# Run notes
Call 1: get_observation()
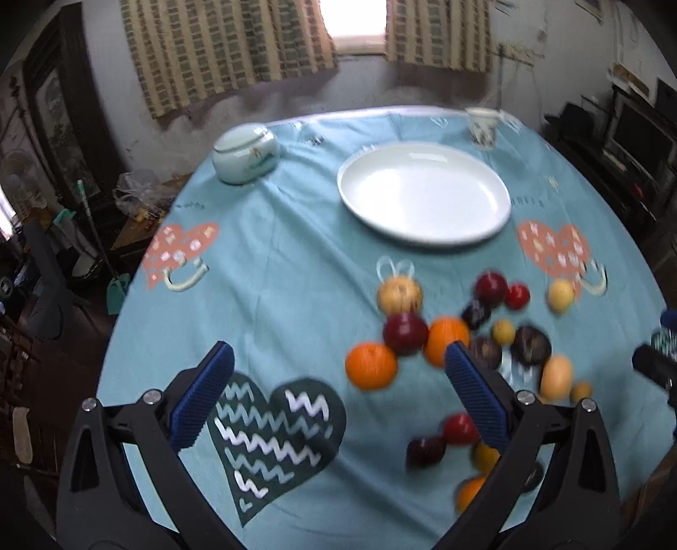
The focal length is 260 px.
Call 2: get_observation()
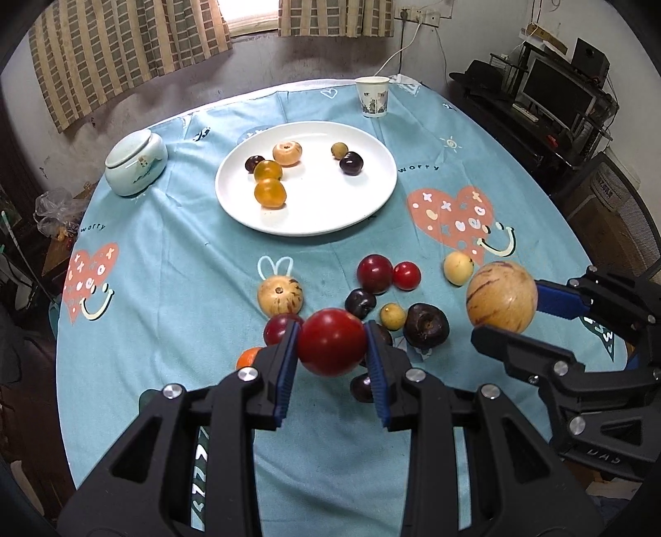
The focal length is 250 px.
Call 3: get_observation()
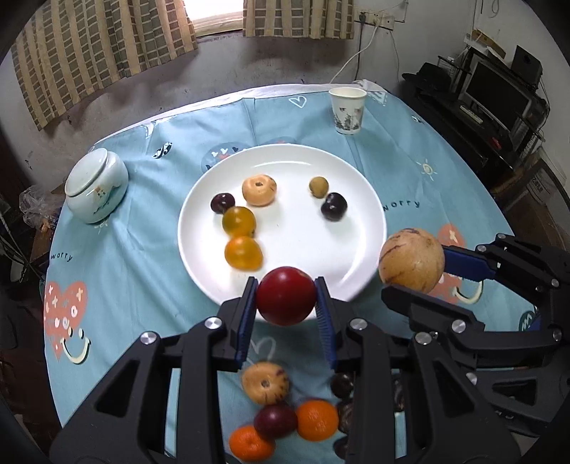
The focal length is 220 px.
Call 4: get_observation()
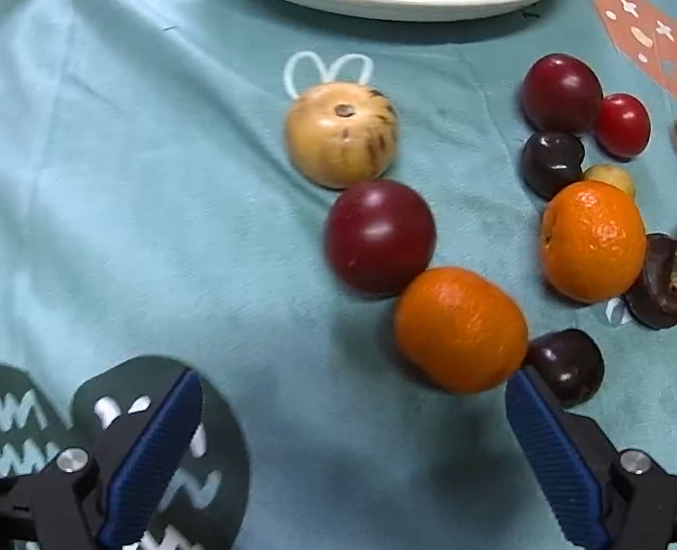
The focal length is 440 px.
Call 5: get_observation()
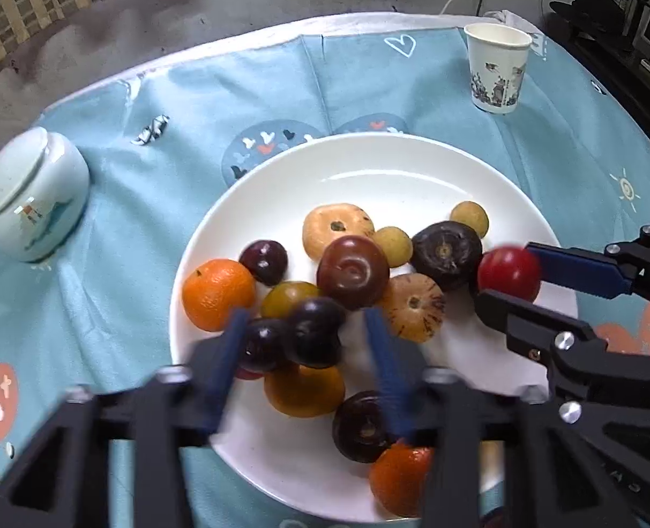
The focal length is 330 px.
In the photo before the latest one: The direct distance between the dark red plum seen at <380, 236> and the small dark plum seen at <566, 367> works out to 78 mm.
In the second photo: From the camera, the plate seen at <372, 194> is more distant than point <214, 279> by 58 mm.
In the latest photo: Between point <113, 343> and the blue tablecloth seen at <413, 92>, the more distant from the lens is the blue tablecloth seen at <413, 92>.
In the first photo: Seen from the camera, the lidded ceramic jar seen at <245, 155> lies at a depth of 408 mm.
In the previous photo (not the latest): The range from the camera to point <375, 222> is 140 mm.
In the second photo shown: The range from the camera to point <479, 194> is 350 mm.
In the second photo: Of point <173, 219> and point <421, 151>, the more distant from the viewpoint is point <421, 151>.
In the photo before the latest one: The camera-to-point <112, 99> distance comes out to 198 mm.
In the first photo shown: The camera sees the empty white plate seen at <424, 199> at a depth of 357 mm.
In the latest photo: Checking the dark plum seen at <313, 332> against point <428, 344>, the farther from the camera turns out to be point <428, 344>.
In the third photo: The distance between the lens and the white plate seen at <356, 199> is 288 mm.
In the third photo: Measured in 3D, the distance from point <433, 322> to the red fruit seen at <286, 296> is 73 mm.
